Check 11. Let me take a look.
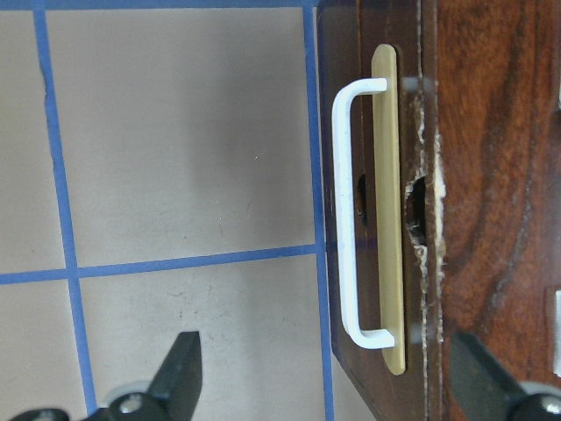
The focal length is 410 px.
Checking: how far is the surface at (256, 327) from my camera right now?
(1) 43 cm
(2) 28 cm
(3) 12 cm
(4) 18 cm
1
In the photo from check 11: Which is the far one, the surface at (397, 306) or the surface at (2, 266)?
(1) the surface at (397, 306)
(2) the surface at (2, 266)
2
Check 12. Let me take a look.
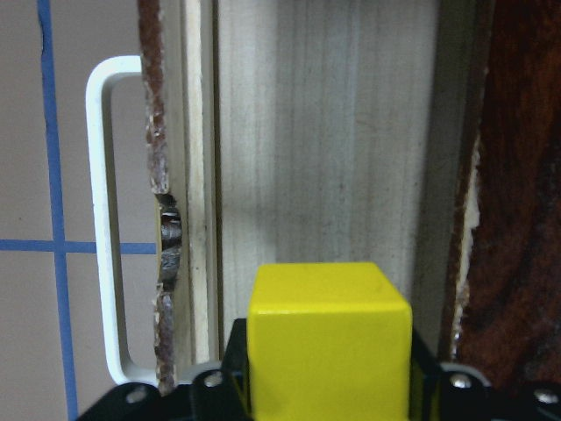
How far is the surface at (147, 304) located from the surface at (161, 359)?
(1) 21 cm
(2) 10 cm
1
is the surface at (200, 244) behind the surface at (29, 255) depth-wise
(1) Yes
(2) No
2
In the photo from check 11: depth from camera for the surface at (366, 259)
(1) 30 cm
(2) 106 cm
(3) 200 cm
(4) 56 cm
1
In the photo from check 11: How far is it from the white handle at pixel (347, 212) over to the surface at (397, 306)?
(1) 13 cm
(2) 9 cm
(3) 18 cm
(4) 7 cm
4
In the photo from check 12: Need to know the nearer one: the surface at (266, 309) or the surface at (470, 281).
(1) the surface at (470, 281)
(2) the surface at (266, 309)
2
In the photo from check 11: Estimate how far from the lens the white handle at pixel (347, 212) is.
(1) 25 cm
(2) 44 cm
1
